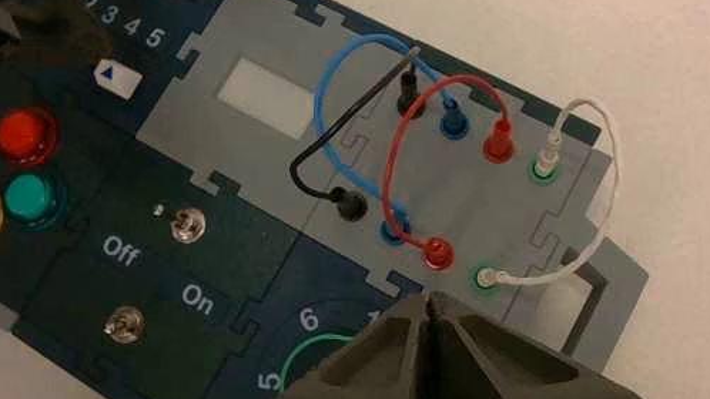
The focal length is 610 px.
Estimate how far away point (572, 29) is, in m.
0.379
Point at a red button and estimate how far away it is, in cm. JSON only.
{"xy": [26, 130], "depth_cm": 29.4}
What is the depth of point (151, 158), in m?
0.295
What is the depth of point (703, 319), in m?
0.336
